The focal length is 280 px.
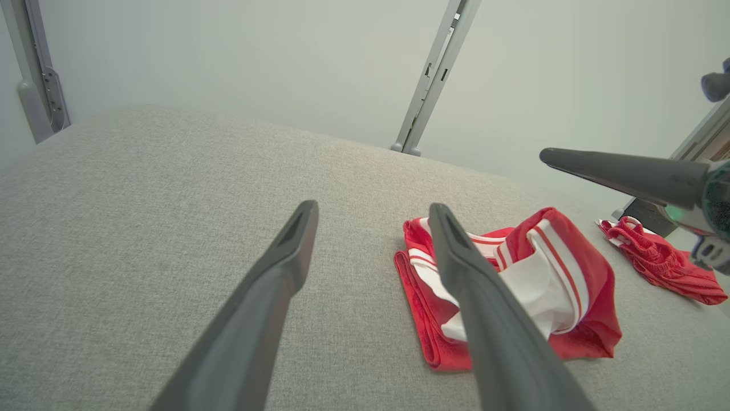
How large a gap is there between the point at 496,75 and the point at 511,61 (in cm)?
5.3

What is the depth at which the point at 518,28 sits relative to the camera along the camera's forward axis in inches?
29.89

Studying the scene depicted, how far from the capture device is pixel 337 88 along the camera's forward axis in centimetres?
80.9

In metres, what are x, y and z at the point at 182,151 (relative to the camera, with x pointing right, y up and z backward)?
(-0.229, 0.055, -0.343)

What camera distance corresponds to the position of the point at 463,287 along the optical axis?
7.8 centimetres

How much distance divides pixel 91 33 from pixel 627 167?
41.70 inches

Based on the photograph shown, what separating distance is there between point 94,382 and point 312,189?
0.817 ft

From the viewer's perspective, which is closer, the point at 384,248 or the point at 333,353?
the point at 333,353

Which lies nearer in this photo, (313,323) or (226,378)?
(226,378)

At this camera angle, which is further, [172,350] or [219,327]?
[172,350]

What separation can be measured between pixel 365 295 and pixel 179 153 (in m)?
0.286

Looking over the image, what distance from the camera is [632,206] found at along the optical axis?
3.635 ft

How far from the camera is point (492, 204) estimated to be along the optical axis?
0.460m

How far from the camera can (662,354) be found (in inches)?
12.40

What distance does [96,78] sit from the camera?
71.8 centimetres

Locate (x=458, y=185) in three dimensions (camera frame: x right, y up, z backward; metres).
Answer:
(0.164, 0.017, -0.483)

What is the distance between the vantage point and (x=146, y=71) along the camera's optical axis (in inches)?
28.49

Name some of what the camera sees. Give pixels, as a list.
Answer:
- garment (593, 297)
